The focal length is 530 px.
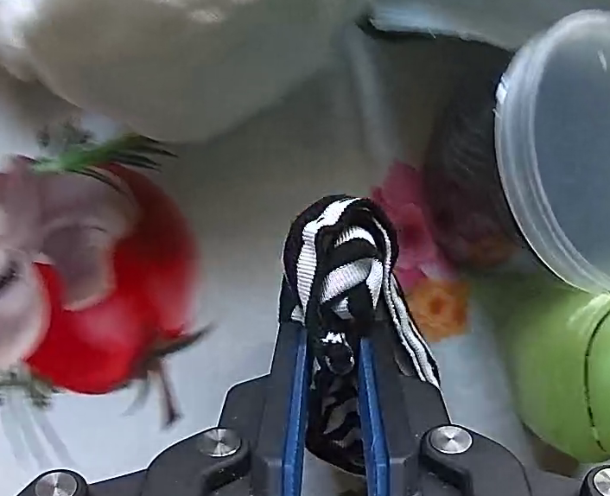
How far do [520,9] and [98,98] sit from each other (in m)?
0.121

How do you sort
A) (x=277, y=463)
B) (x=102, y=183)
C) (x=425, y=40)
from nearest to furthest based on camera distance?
1. (x=277, y=463)
2. (x=102, y=183)
3. (x=425, y=40)

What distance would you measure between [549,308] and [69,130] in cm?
15.0

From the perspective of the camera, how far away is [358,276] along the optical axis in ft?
0.378

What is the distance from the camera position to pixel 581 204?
0.349ft

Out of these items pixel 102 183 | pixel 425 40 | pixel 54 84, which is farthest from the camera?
pixel 425 40

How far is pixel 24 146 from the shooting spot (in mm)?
139

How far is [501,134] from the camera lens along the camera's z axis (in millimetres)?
108

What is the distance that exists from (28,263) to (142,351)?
1.64 inches

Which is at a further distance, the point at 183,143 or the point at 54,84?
the point at 183,143

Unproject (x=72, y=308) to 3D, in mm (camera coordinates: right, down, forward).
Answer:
(-66, 18, 141)

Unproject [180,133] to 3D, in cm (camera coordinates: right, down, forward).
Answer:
(-3.2, -2.9, 13.2)

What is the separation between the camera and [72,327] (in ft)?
0.462

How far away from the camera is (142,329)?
0.474 ft

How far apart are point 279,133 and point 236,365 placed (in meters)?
0.068

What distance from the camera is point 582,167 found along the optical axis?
0.352ft

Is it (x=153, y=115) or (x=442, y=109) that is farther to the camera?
(x=442, y=109)

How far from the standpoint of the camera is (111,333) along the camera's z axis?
5.62 inches

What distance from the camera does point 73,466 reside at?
0.456 feet

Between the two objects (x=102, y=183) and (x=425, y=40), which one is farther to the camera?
(x=425, y=40)

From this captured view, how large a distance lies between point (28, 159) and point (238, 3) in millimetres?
78

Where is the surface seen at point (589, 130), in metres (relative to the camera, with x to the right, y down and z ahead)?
(0.066, -0.026, 0.108)

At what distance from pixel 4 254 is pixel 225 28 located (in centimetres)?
9.0
